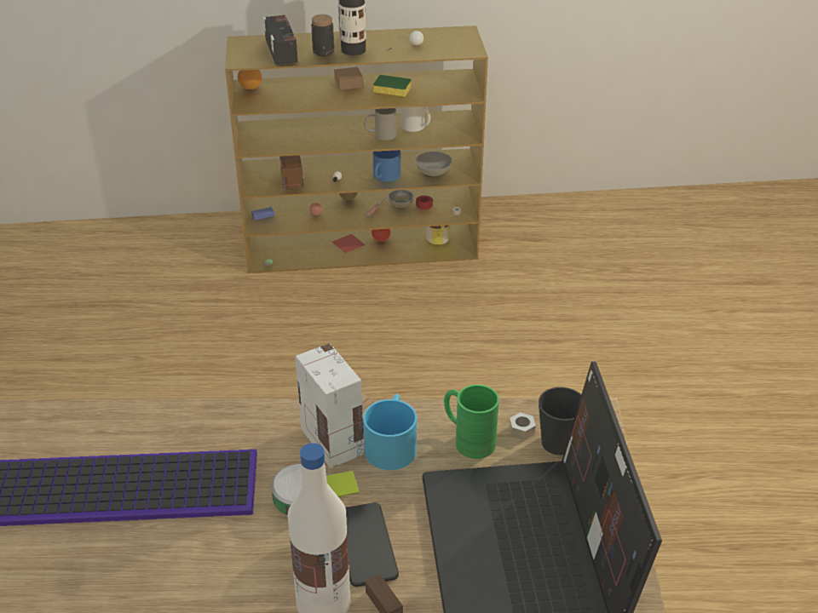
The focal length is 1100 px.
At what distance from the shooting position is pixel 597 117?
3.93 metres

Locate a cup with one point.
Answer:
(554, 409)

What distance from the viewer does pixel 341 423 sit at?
1.71 metres

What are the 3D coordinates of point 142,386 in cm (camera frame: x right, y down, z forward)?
(-78.8, 23.8, 325.9)

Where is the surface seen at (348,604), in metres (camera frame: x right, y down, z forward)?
(-0.085, 0.415, 1.535)

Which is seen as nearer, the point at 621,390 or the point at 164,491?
the point at 164,491

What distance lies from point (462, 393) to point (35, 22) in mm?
2399

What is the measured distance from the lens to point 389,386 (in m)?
3.26

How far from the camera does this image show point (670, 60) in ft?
12.53

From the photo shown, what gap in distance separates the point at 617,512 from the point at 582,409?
0.674 feet

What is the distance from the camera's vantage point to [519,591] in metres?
1.55

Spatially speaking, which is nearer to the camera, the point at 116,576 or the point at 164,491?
the point at 116,576

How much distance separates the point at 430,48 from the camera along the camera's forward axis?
335.8 cm

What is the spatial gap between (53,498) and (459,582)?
2.083ft

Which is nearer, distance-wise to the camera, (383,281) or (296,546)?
(296,546)

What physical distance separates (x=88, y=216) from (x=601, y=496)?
2848mm

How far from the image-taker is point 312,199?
12.407 feet

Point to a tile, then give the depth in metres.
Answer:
(342,484), 1.726 metres

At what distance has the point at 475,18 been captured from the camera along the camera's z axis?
3647 mm
